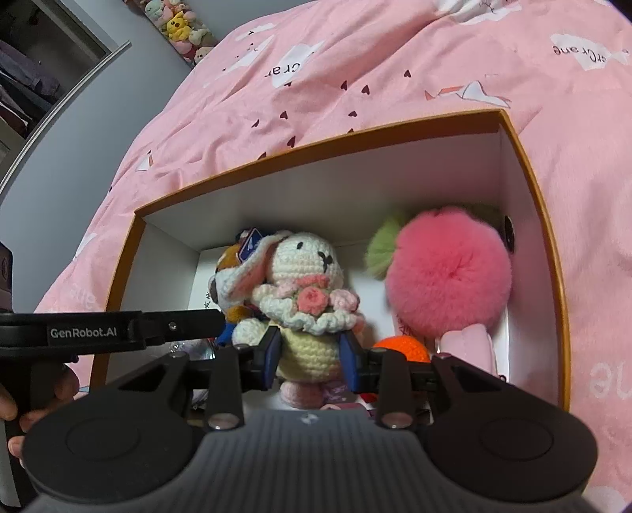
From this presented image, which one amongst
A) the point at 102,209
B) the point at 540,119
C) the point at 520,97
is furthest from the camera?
the point at 102,209

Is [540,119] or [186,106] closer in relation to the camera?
[540,119]

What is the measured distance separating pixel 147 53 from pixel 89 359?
203.4 cm

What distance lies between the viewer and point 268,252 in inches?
7.82

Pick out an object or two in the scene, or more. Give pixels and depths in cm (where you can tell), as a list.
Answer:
- knitted bunny (304, 299): 16.1 cm
- orange knitted ball (402, 347)
- pink fluffy toy (446, 272): 14.7 cm

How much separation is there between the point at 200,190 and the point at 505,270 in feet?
0.69

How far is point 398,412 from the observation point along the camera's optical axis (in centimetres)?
6.0

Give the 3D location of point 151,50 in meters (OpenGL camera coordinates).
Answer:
(-1.064, 1.434, -1.360)

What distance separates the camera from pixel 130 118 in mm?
1337

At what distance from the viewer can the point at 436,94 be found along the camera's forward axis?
0.27 m

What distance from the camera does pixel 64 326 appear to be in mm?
94

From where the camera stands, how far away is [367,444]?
0.05 metres

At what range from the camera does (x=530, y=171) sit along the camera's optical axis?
0.09 metres

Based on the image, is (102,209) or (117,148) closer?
(102,209)

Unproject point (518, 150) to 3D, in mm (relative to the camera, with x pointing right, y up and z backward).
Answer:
(89, 49, -98)

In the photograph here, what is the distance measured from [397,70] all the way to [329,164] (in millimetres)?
274

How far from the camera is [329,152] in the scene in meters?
0.16

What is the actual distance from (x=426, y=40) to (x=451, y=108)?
0.705ft
